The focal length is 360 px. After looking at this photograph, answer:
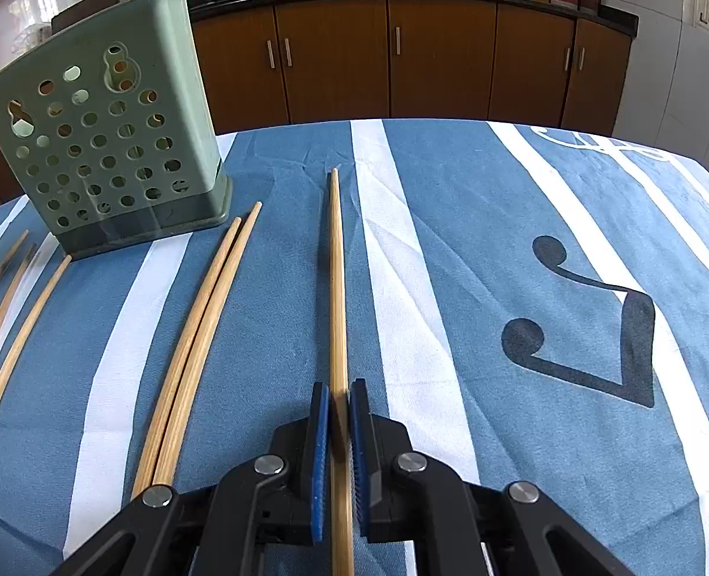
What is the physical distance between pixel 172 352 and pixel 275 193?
0.125m

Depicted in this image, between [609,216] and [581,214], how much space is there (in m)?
0.027

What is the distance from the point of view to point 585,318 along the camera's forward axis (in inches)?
5.94

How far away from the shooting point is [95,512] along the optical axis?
93 millimetres

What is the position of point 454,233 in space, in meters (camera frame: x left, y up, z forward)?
(-0.056, 0.031, 0.194)

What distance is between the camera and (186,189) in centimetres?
18.8

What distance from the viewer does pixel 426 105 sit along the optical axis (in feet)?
4.129

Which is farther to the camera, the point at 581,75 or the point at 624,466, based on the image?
the point at 581,75

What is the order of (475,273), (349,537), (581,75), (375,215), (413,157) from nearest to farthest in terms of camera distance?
(349,537) < (475,273) < (375,215) < (413,157) < (581,75)

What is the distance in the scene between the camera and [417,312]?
6.21 inches

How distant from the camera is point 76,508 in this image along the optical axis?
93 mm

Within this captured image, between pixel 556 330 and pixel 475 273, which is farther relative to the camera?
pixel 475 273

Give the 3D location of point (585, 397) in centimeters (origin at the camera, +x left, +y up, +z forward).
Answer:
(-9.7, -4.4, 12.3)

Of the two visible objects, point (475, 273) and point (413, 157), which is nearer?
point (475, 273)

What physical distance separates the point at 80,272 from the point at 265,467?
0.672ft

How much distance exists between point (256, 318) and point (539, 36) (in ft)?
5.061

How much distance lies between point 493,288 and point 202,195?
16.6 centimetres

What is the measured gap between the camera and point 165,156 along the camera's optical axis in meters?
0.168

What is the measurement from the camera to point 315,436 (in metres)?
0.085

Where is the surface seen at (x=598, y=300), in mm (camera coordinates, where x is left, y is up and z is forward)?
(-128, -5, 158)

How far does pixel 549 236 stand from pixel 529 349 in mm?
88

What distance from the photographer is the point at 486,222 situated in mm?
202

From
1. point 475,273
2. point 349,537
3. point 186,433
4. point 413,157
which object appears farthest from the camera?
point 413,157
